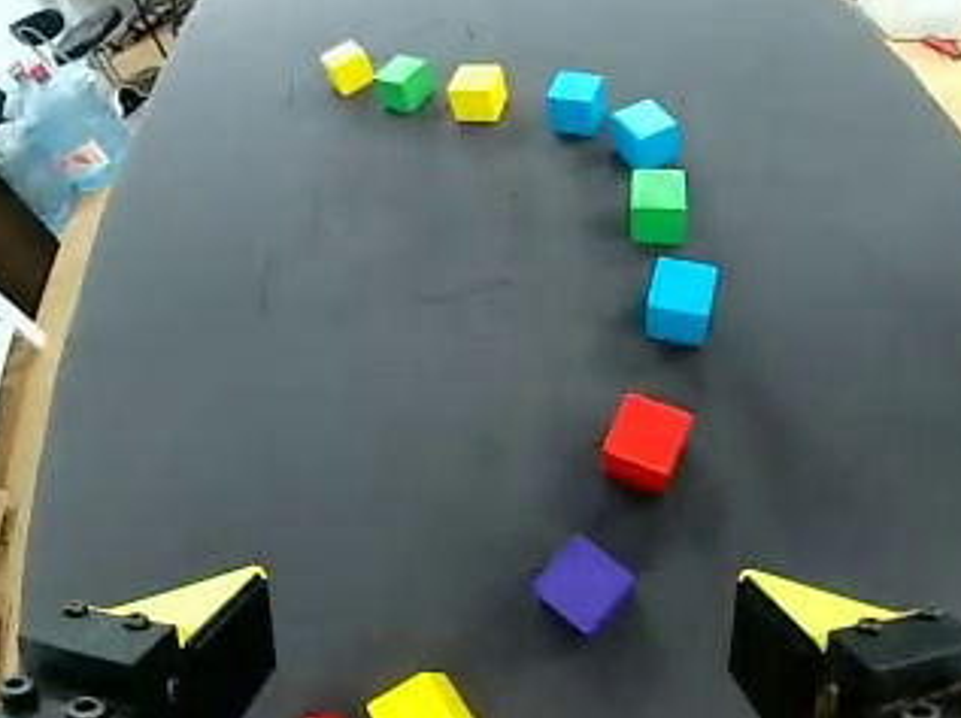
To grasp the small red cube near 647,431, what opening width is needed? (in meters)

To grasp the small red cube near 647,431, the gripper must open about 0.032 m.

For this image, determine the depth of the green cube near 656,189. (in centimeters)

The green cube near 656,189 appears at a camera distance of 33.1 cm.

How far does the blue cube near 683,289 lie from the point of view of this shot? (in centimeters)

The estimated depth of the blue cube near 683,289 from the camera is 29.7 cm.

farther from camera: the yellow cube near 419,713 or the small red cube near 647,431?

Depth comparison of the yellow cube near 419,713 and the small red cube near 647,431: the farther is the small red cube.

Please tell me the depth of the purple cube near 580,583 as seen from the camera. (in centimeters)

The distance from the camera to the purple cube near 580,583 is 23.6 cm.

